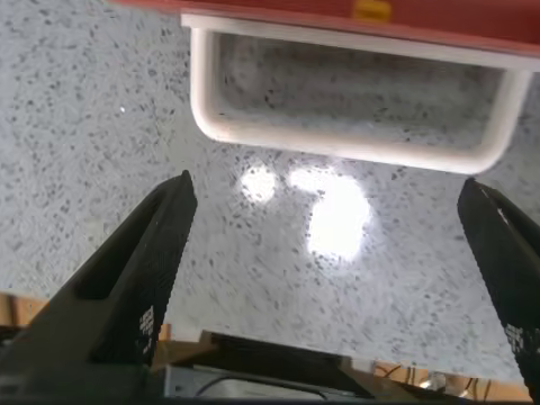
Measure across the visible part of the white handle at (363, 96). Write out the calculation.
Real size ≈ 14.9 cm
Endpoints: (190, 74), (516, 117)
Apparent size = √((516 - 190)² + (117 - 74)²) = 329 px
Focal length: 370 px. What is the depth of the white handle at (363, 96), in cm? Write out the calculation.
Distance = focal length · real size / apparent size = 370 · 14.9 / 329 = 16.8 cm
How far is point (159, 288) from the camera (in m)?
0.095
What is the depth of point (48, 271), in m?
0.254
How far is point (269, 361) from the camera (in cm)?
35.3
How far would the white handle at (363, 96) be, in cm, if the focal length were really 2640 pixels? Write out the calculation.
Distance = focal length · real size / apparent size = 2640 · 14.9 / 329 = 119.6 cm
